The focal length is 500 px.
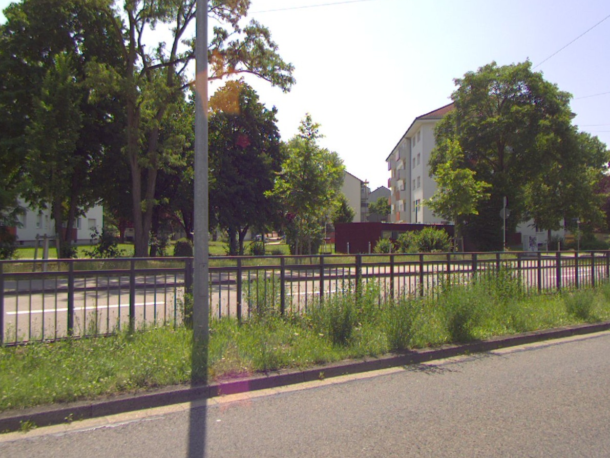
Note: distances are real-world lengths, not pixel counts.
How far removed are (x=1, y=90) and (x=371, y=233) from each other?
24734mm

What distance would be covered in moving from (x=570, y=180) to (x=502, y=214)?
14.3 metres

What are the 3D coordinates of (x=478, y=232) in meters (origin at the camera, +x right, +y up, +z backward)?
(11.96, -0.23, -37.12)

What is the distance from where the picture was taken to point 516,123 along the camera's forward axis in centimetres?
3578

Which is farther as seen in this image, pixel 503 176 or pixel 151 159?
pixel 503 176

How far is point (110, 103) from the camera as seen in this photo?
22.7m

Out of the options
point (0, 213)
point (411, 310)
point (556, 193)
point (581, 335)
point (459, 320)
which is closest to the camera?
point (411, 310)

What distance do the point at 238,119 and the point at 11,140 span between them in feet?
41.6

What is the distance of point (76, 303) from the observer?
8.97 m

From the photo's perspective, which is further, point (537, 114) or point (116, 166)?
point (537, 114)

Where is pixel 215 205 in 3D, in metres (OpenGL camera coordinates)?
(-4.64, 1.14, -25.65)

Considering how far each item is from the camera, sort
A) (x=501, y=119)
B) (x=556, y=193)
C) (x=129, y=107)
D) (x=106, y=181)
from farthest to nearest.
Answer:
(x=556, y=193) → (x=501, y=119) → (x=106, y=181) → (x=129, y=107)

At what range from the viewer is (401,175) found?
232ft

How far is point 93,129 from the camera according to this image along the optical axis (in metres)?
23.8

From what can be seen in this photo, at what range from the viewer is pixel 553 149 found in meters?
39.3

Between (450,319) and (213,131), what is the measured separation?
2425cm

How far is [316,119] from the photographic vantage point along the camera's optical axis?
21.1 m

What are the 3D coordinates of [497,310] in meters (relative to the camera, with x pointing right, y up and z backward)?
(2.73, -1.11, -7.67)

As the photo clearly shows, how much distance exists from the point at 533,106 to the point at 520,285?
29588 millimetres

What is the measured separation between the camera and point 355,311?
7237 mm

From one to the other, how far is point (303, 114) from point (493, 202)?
1992 centimetres

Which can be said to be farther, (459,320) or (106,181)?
(106,181)

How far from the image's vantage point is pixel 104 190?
94.6 feet
